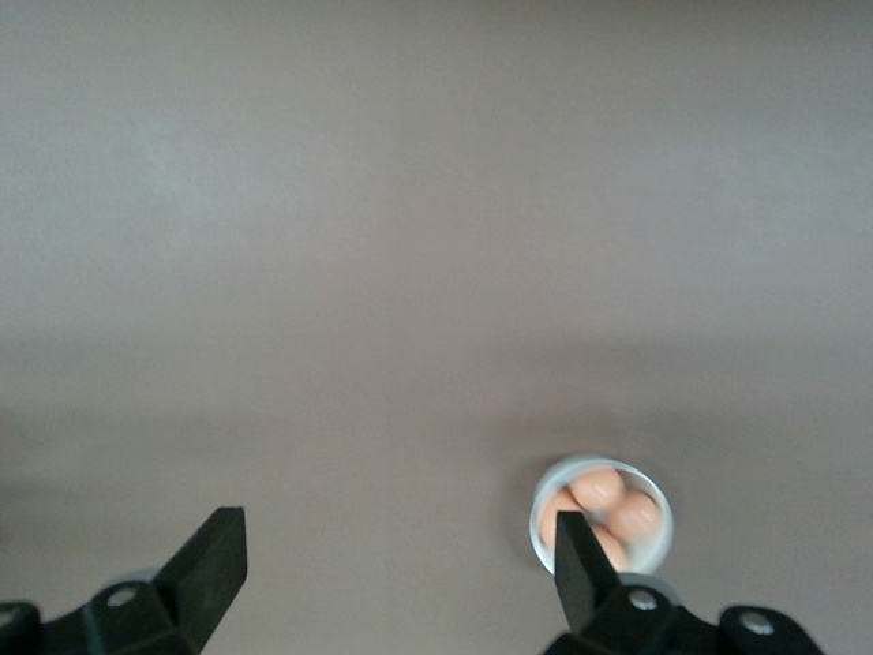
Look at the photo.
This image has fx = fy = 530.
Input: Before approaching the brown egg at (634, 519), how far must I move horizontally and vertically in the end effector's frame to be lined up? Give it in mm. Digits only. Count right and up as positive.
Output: [180, -134]
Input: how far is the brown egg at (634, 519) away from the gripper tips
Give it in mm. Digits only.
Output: 349
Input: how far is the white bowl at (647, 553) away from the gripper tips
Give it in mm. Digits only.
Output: 380
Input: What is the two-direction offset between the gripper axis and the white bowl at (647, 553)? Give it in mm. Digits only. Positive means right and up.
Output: [196, -170]
